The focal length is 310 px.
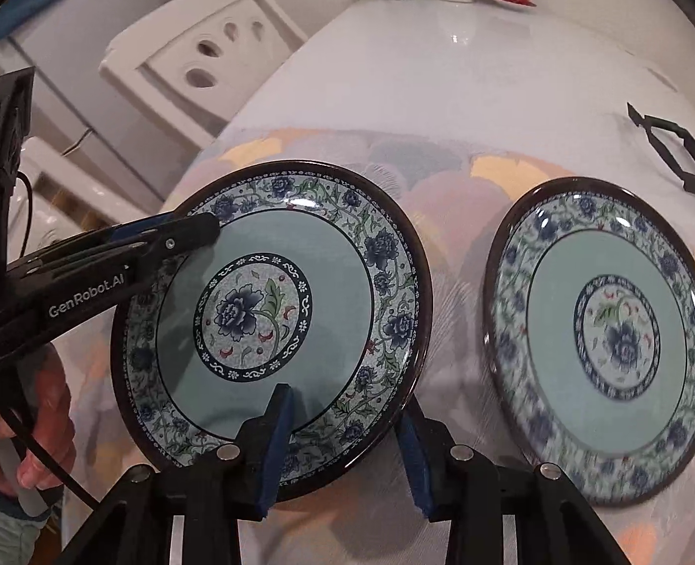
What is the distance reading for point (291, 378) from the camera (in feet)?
0.423

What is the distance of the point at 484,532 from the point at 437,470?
0.086 ft

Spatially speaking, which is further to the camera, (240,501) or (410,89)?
(410,89)

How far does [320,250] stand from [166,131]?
331mm

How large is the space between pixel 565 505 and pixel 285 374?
120 millimetres

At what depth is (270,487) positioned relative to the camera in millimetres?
69

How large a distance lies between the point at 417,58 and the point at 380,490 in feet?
1.285

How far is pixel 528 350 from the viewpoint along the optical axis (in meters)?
0.119

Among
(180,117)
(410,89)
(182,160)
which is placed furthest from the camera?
(182,160)

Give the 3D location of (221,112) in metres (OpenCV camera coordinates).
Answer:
(-0.176, -0.250, 0.363)

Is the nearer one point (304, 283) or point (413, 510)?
point (413, 510)

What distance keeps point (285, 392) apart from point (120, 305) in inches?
4.80

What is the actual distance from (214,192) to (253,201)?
29 mm

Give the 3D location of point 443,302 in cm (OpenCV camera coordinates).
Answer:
(4.6, 0.9, 13.9)

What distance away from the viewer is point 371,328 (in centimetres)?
12.7

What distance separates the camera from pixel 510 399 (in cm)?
10.4

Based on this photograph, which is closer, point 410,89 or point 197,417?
point 197,417

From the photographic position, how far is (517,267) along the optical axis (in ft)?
0.429

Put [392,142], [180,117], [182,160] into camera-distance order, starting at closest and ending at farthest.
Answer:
1. [392,142]
2. [180,117]
3. [182,160]

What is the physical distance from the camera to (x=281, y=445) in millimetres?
88

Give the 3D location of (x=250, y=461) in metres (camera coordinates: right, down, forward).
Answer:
(-0.027, 0.049, 0.071)

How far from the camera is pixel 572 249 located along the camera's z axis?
13.2 cm

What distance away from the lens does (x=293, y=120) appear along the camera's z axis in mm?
248
